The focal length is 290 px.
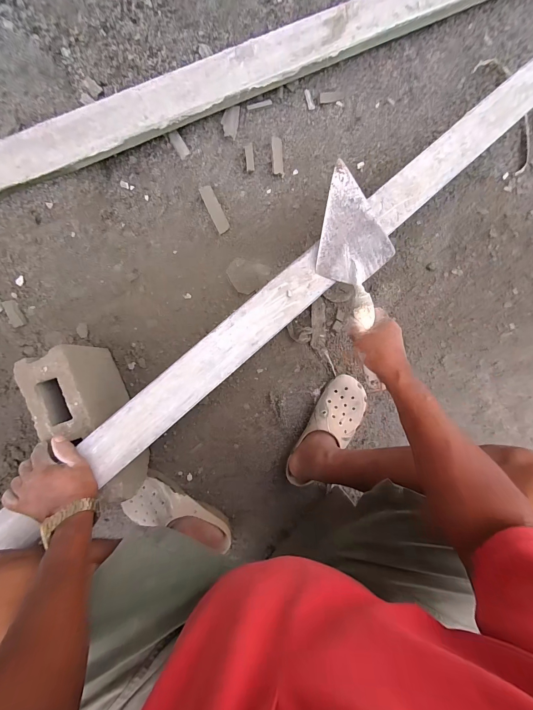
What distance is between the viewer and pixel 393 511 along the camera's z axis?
460 mm

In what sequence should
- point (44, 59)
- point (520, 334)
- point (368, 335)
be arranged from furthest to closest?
1. point (520, 334)
2. point (44, 59)
3. point (368, 335)

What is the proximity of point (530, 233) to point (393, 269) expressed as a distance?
1.252 ft

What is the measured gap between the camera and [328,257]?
1.684ft

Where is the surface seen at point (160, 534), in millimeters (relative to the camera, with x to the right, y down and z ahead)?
(-171, 289, 473)

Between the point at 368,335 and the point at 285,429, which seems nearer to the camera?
the point at 368,335

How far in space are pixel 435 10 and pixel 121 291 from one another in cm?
98.0

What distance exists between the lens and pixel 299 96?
0.707 metres

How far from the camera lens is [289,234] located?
72.2 centimetres

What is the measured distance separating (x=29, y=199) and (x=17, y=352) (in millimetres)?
334

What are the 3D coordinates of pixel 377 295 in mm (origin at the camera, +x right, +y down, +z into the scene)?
(282, -151, 745)

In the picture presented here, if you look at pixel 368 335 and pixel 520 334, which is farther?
pixel 520 334

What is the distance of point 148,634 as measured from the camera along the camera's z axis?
1.220 ft

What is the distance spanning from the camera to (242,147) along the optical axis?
68.9cm

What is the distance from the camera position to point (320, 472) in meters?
0.620

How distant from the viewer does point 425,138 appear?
0.765 m

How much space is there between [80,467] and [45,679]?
244mm

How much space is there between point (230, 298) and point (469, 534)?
593 mm

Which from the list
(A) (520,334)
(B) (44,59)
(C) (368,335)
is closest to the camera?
(C) (368,335)

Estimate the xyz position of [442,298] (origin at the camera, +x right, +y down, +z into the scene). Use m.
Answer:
(0.455, -0.146, 0.757)

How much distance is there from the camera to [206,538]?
2.156 ft

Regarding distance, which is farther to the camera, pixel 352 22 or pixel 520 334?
pixel 520 334

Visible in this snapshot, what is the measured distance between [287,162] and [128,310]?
0.521 m
